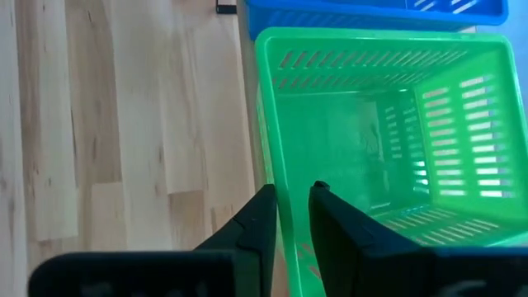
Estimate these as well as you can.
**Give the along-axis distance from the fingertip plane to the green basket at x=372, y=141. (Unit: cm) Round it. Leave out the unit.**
8

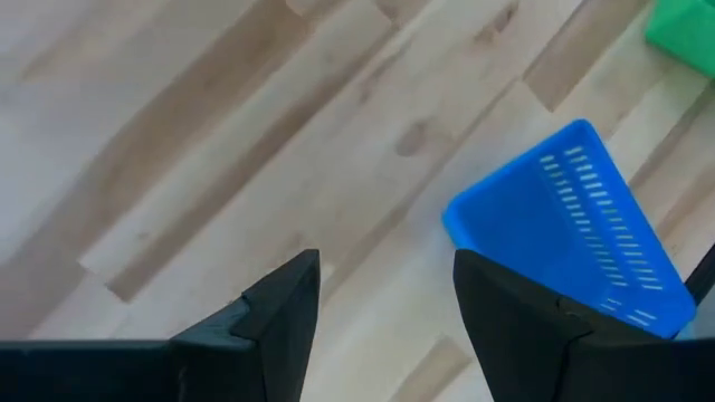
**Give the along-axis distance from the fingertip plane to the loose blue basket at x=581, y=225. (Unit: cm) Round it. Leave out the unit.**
16

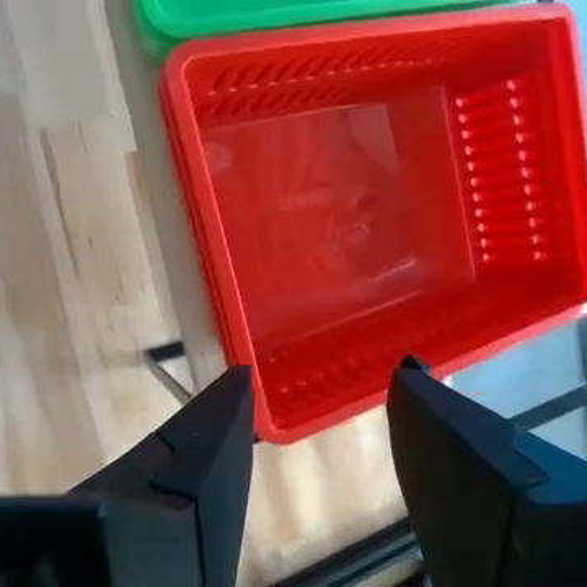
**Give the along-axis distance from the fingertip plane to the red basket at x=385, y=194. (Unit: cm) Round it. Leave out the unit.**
14

